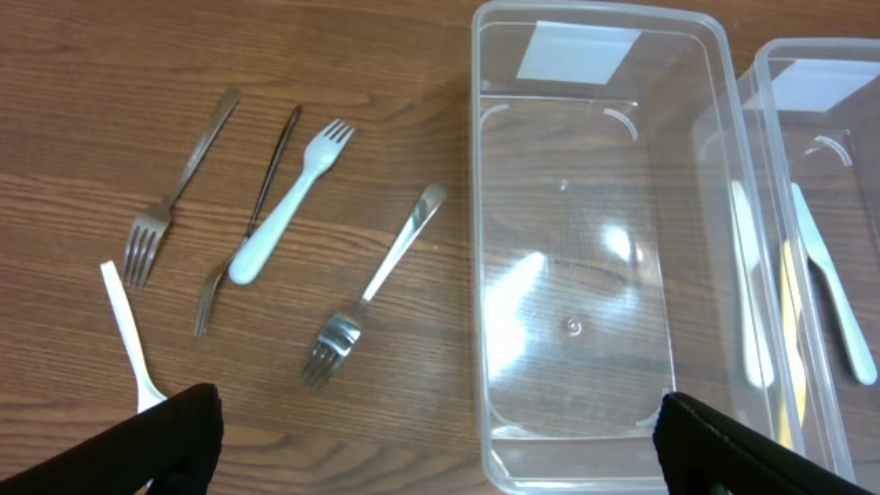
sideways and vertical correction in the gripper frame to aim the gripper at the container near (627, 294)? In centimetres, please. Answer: right 15.4, down 12.4
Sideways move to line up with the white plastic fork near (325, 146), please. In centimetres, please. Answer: left 9.7
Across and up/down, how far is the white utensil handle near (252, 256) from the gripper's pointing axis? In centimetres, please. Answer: left 14.6, down 8.5
